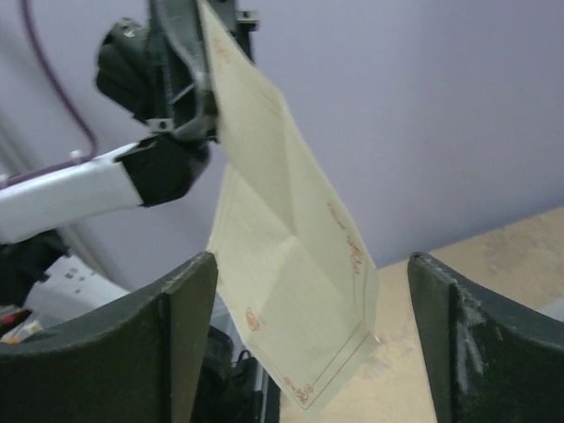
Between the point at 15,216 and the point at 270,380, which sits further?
the point at 270,380

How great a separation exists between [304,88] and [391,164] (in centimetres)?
20.7

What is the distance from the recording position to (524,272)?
60.1cm

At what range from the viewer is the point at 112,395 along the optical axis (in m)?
0.095

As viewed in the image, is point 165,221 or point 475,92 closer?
point 475,92

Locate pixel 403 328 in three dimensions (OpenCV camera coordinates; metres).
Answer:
(0.189, 0.182, 0.613)

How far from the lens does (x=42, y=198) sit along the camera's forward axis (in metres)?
0.438

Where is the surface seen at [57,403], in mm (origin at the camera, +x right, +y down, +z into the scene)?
(-41, 35, 76)

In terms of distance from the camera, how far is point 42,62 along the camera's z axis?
68.2 centimetres

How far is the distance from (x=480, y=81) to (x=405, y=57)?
138mm

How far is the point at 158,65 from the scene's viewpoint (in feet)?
0.966

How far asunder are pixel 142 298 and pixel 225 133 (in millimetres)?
128

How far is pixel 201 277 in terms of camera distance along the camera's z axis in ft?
0.433

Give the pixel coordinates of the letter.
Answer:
[287,248]

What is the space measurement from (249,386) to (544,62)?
709 millimetres

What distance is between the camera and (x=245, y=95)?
20.7 centimetres

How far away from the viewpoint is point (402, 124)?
2.278ft

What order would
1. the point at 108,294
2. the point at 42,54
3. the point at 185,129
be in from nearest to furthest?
the point at 185,129 → the point at 108,294 → the point at 42,54
